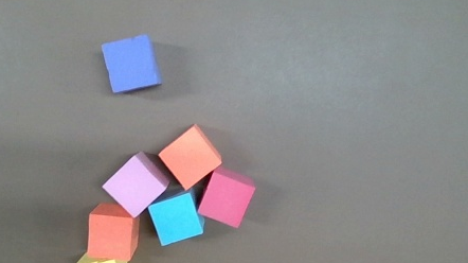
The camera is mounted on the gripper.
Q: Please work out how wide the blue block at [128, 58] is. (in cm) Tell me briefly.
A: roughly 6.0 cm
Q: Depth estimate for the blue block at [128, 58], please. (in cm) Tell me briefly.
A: 50.1 cm, roughly.
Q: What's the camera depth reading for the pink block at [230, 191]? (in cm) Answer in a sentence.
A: I'd say 53.4 cm.
